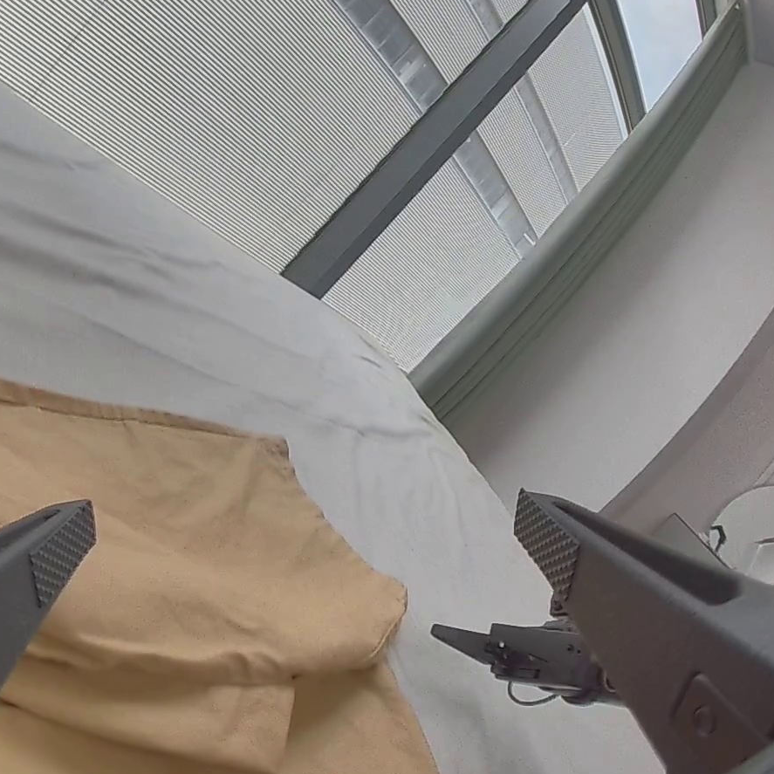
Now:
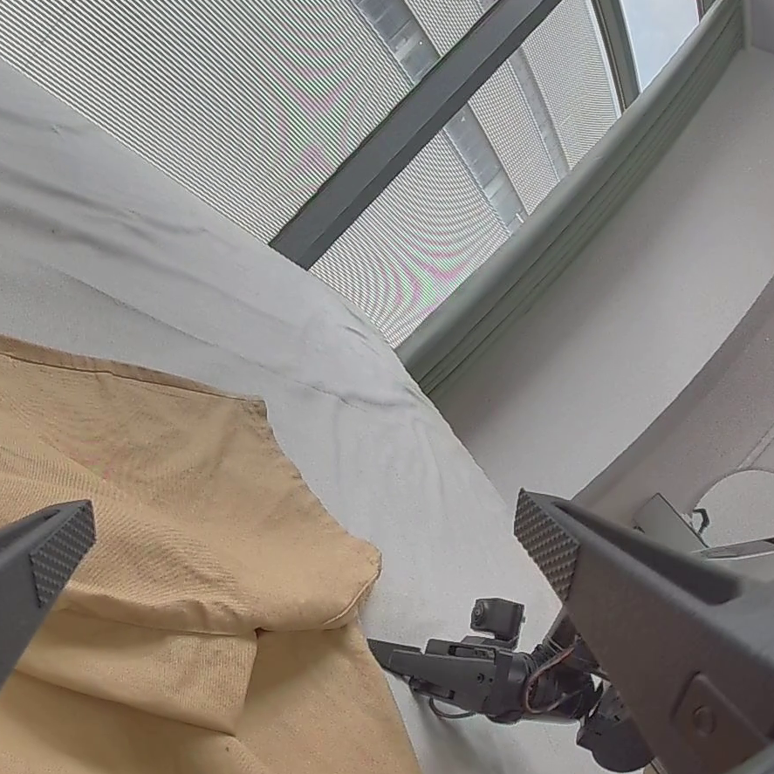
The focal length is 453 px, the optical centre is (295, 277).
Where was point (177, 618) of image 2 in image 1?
[220, 670]
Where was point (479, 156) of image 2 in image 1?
[486, 178]
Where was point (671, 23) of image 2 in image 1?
[674, 39]
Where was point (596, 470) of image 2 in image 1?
[612, 492]
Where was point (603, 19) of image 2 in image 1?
[607, 41]
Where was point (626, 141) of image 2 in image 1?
[635, 161]
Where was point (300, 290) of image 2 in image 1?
[314, 321]
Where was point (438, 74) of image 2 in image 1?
[447, 101]
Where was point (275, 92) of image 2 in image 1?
[285, 122]
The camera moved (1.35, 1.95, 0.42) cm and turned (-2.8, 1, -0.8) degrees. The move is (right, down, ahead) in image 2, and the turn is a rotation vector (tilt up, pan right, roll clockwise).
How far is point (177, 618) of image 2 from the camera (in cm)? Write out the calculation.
In image 1: (220, 670)
Lens distortion: too large to triangulate
Estimated depth ≈ 17.6 cm
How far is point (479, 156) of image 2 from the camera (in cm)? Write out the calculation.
In image 1: (486, 178)
Lens distortion: too large to triangulate
Estimated depth ≈ 157.6 cm
